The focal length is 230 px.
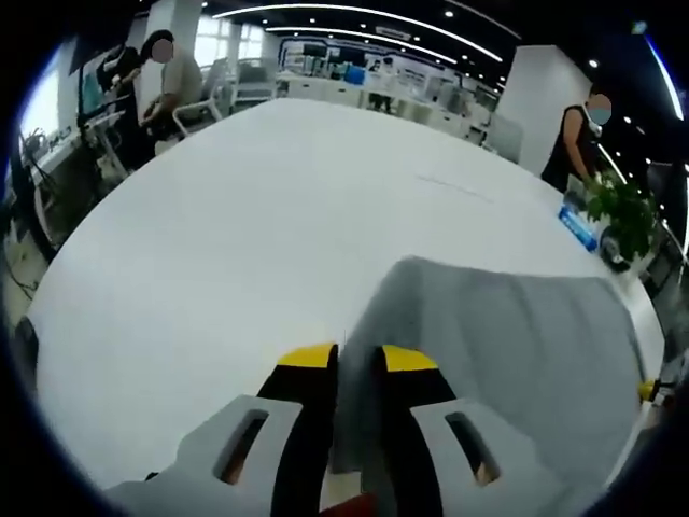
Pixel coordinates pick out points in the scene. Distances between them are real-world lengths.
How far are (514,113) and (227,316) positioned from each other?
4.067 metres

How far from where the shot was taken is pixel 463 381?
4.36 inches

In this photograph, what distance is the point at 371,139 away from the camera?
17.88 inches

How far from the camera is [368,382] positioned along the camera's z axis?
104 millimetres

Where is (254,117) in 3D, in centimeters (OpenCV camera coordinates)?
(-25.0, -33.3, 46.7)

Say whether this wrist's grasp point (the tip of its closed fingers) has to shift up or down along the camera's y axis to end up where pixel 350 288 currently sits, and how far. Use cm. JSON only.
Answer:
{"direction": "up", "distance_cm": 2.3}

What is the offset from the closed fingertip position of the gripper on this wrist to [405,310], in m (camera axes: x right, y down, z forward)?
(0.037, -0.010, 0.021)

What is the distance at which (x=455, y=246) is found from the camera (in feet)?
0.763

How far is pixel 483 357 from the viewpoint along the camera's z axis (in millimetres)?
124

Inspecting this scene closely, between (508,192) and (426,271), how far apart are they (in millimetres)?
448

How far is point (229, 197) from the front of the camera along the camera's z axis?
21.5 cm

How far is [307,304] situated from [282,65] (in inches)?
242.32

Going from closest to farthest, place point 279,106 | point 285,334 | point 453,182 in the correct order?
point 285,334
point 453,182
point 279,106

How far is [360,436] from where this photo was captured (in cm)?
8.2

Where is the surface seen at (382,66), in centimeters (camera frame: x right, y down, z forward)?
(68.1, -433.2, 407.0)

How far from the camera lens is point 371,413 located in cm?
9.2

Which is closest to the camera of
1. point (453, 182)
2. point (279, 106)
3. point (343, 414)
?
point (343, 414)

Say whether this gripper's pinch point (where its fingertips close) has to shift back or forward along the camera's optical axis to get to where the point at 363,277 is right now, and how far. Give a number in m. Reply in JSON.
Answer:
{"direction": "forward", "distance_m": 0.052}

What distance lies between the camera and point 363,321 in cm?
14.4

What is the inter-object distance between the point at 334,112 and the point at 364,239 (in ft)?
1.964

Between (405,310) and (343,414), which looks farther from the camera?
(405,310)

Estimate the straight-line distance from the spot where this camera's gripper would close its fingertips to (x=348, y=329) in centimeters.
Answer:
1.7

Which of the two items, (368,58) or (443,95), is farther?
(368,58)

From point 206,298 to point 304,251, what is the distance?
8.6cm

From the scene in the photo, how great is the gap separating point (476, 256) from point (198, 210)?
0.983 feet

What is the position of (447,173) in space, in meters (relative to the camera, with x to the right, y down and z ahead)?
(0.181, -0.148, 0.401)

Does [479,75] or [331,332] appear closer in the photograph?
[331,332]
